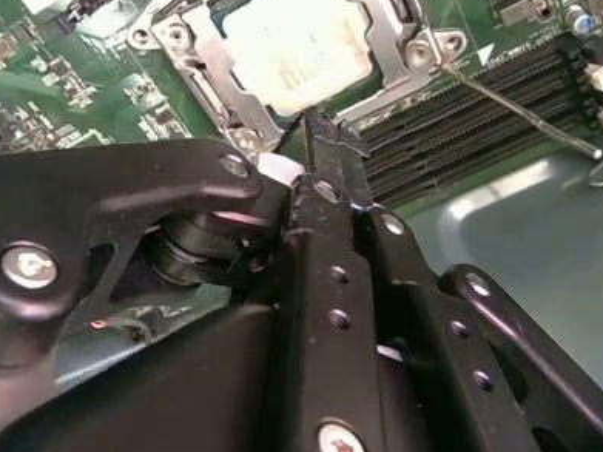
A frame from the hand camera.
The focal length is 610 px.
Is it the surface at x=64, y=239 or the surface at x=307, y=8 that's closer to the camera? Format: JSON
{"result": "surface at x=64, y=239"}

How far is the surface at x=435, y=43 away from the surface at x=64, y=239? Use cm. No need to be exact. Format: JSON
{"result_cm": 17}

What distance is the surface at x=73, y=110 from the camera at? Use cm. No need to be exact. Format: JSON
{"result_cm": 22}

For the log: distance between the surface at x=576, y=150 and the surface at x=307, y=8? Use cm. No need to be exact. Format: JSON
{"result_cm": 12}

